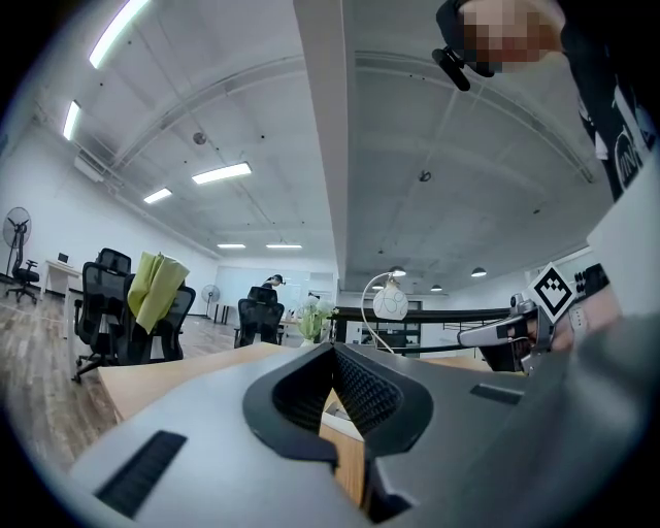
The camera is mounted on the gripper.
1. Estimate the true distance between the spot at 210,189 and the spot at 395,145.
~4.54 metres.
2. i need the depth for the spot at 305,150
~2.54 metres.
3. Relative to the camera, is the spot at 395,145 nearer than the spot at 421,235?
Yes.
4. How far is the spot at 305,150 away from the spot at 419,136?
~2.01 metres.
